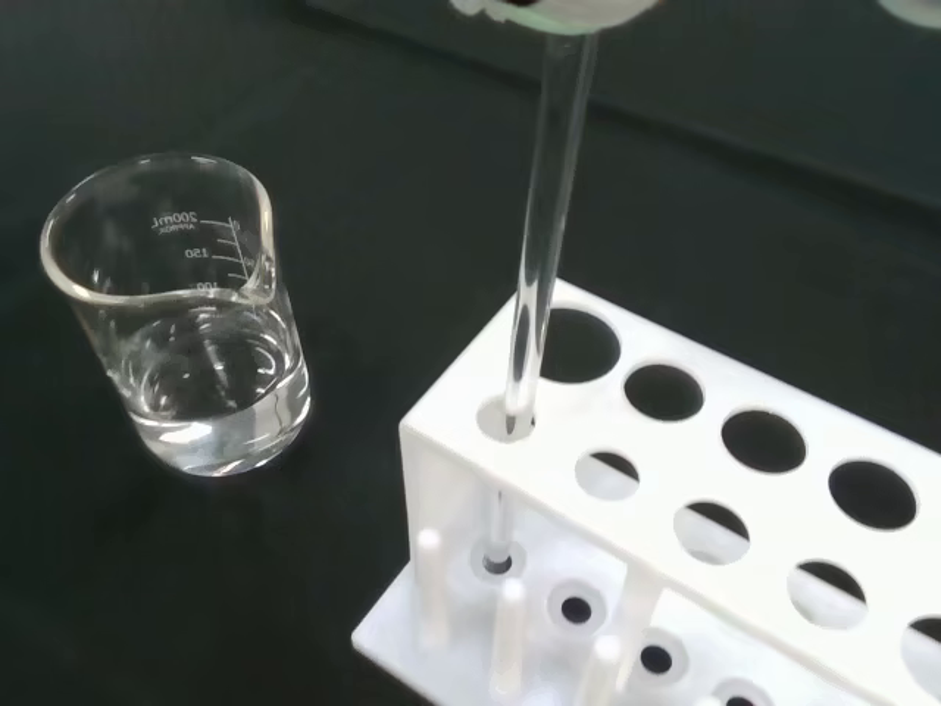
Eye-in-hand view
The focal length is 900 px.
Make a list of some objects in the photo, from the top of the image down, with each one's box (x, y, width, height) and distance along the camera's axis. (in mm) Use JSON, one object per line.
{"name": "glass beaker", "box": [41, 153, 269, 324], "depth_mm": 320}
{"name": "white test tube rack", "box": [353, 281, 588, 425], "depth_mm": 204}

